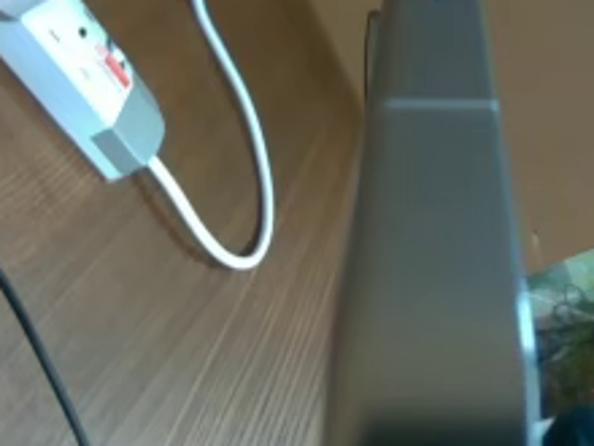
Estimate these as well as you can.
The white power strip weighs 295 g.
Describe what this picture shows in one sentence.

A blurry close-up of a brown wood-grain surface with a white power strip and its white cord on the left, a thin black cable at the lower left, and a large grey object on the right.

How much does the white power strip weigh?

295 g

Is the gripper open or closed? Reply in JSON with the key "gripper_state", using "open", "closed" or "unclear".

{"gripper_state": "unclear"}

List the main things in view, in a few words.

power strip, white cord, black cable, grey object, wood-grain surface

How far from the point located at [430, 328] is point [101, 12]? Measure in mm. Tell me briefly.

It's about 525 millimeters.

